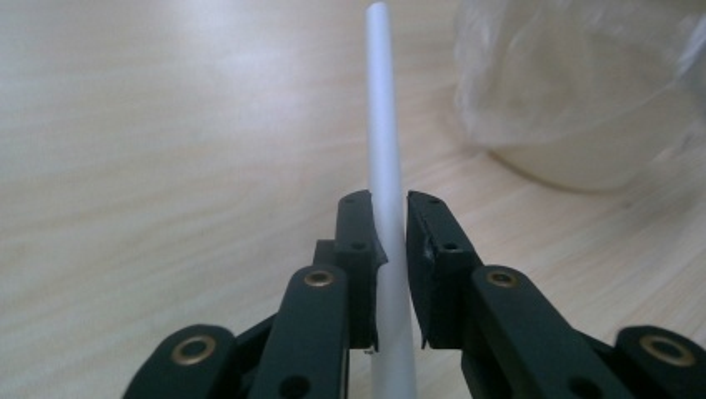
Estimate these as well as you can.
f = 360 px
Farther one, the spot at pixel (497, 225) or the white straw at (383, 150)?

spot at pixel (497, 225)

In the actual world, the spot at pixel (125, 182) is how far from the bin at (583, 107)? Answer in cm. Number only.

22.3

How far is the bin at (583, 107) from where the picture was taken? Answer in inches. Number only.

6.7

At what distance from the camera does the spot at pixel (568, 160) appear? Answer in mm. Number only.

200

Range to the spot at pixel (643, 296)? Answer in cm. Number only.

18.0

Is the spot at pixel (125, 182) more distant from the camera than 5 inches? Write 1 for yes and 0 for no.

1

